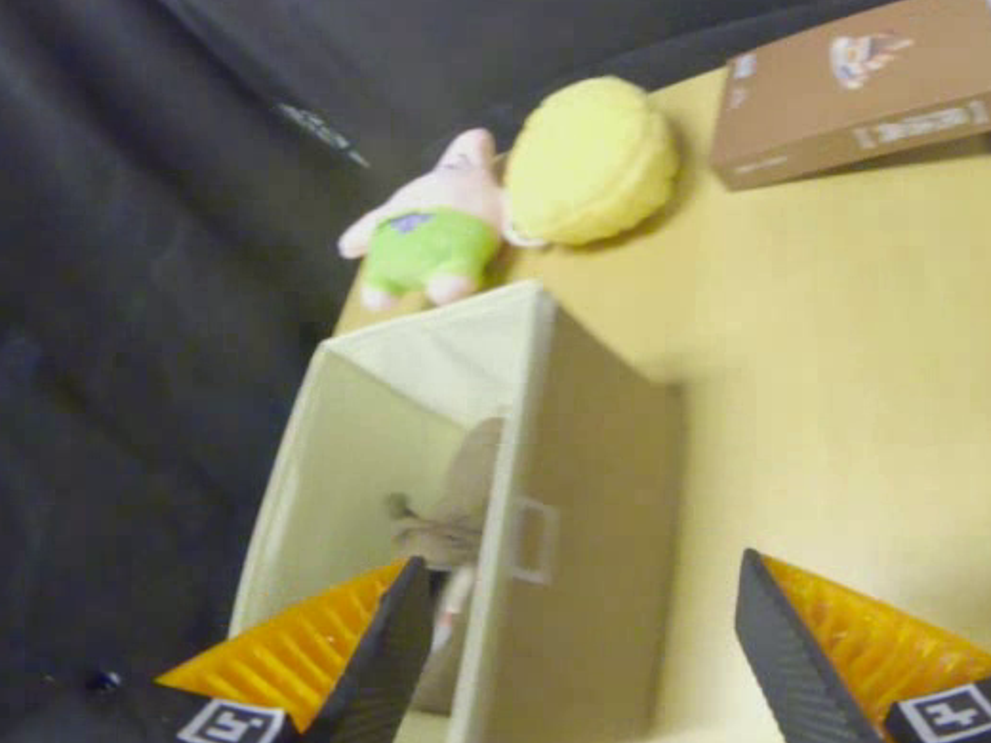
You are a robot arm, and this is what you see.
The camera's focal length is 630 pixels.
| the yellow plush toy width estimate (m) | 0.147 |
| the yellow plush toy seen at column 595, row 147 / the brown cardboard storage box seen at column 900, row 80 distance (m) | 0.253 |
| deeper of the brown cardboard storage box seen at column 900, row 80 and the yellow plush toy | yellow plush toy |
